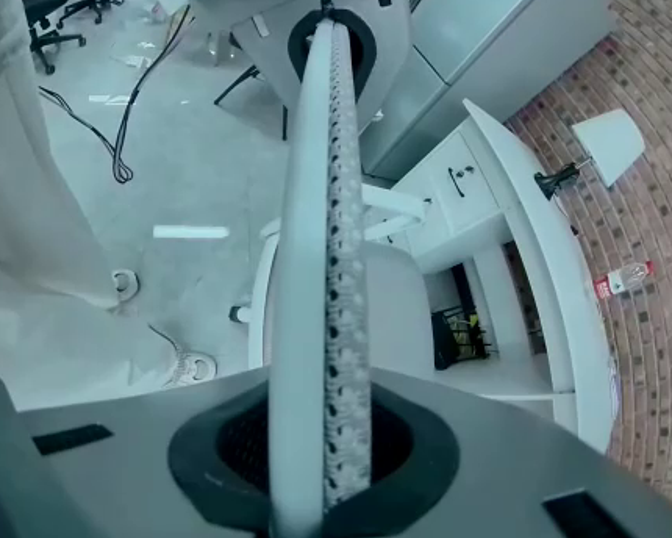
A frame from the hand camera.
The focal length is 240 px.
The camera is separated from point 461,74 by 70.1 cm.
Point 241,216 lies at roughly 90.9 cm from the camera.
Seen from the camera, point 464,219 lies at a depth of 69.5 cm.
Along the camera's viewing axis, point 425,169 is 80.4 cm out.
The z-distance from the camera to point 399,139 is 105.2 cm.
The picture puts point 514,357 at a depth of 88.8 cm.
Along the camera's viewing axis, point 357,83 is 11.6 cm out.
Point 241,216 lies at a distance from point 357,83 of about 89.7 cm.
